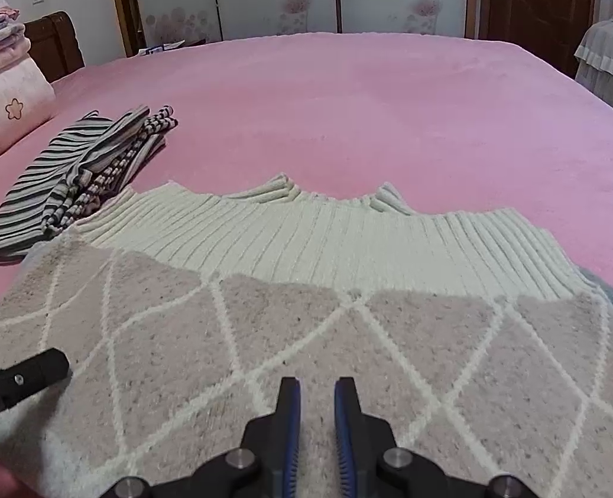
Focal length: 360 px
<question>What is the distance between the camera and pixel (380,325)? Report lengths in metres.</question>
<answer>Roughly 0.175 metres.</answer>
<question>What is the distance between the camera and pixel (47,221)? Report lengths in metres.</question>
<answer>Roughly 0.290 metres.</answer>
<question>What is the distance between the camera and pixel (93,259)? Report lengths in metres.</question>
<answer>Roughly 0.234 metres.</answer>
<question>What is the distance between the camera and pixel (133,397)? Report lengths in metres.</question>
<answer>Roughly 0.146 metres.</answer>
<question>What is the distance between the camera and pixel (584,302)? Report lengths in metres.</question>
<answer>Roughly 0.190 metres.</answer>
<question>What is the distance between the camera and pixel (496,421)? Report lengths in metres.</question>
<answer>Roughly 0.129 metres.</answer>
